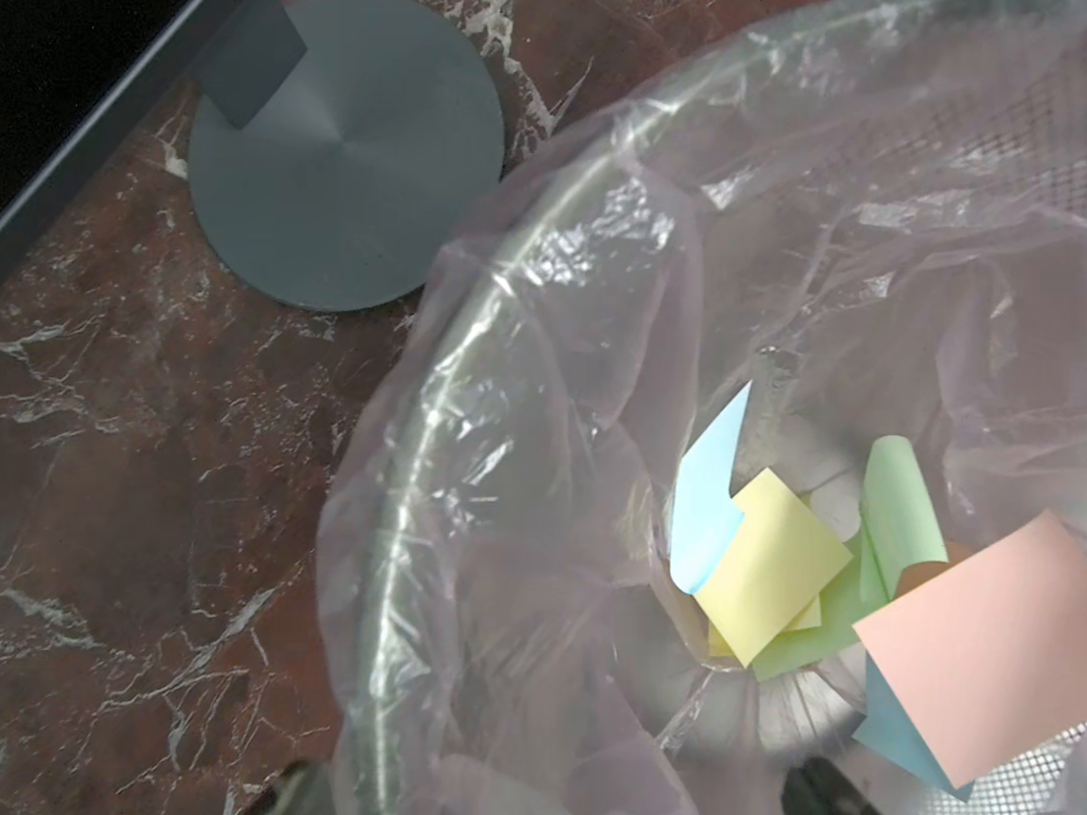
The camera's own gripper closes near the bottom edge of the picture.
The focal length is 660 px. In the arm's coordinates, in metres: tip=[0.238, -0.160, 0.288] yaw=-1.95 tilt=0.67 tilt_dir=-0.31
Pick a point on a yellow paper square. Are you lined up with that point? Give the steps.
Yellow paper square: at (784, 559)
Where the gripper would land, going straight down: (582, 616)
Error right in the image ≈ 0.088 m
Error up in the image ≈ 0.030 m
Image right, in the arm's axes = (cos(yaw), sin(yaw)) = (cos(-1.95), sin(-1.95)) = (-0.370, -0.929)
Image up, in the arm's axes = (-sin(yaw), cos(yaw)) = (0.929, -0.370)
Move = error right × image right + error up × image up = 0.088 × (-0.370, -0.929) + 0.030 × (0.929, -0.370) = (-0.005, -0.093) m
New position = tip + move = (0.238, -0.160) + (-0.005, -0.093) = (0.233, -0.253) m
Distance to move = √((-0.005)² + (-0.093)²) = 0.093 m
Lined up (within 0.02 m)? 0.093 ≥ 0.02, so no
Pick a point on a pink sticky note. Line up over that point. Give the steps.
Pink sticky note: at (1012, 649)
Where the gripper would land, going straight down: (582, 616)
Error right in the image ≈ 0.137 m
Error up in the image ≈ 0.004 m
Image right, in the arm's axes = (cos(yaw), sin(yaw)) = (cos(-1.95), sin(-1.95)) = (-0.370, -0.929)
Image up, in the arm's axes = (-sin(yaw), cos(yaw)) = (0.929, -0.370)
Move = error right × image right + error up × image up = 0.137 × (-0.370, -0.929) + 0.004 × (0.929, -0.370) = (-0.047, -0.129) m
New position = tip + move = (0.238, -0.160) + (-0.047, -0.129) = (0.191, -0.289) m
Distance to move = √((-0.047)² + (-0.129)²) = 0.137 m
Lined up before moving (within 0.02 m)? 0.137 ≥ 0.02, so no
